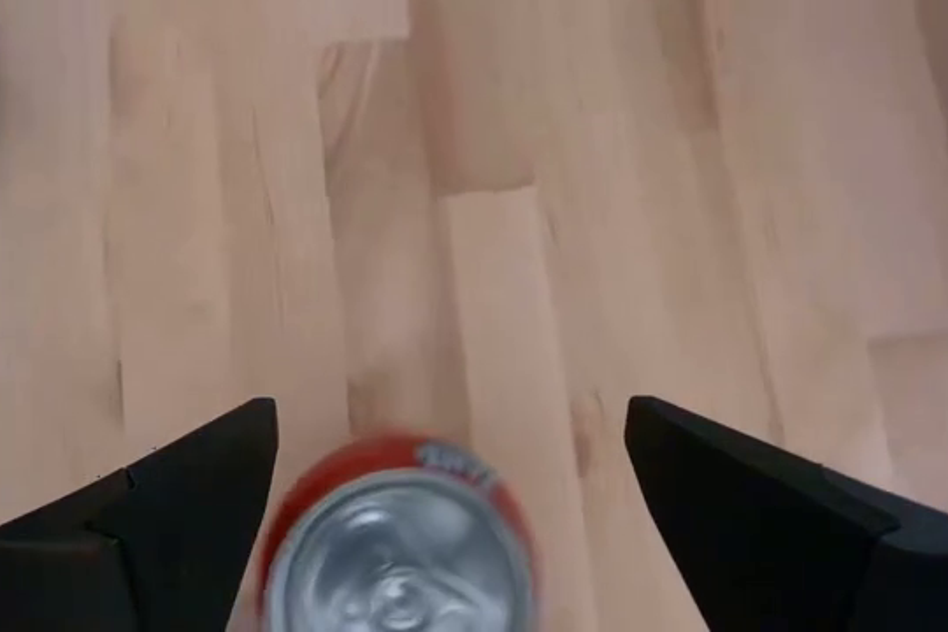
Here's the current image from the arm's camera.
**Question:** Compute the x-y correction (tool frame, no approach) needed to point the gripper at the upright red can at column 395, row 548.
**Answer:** left 0.5 inches; down 1.0 inches

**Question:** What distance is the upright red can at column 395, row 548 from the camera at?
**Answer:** approx. 4.4 inches

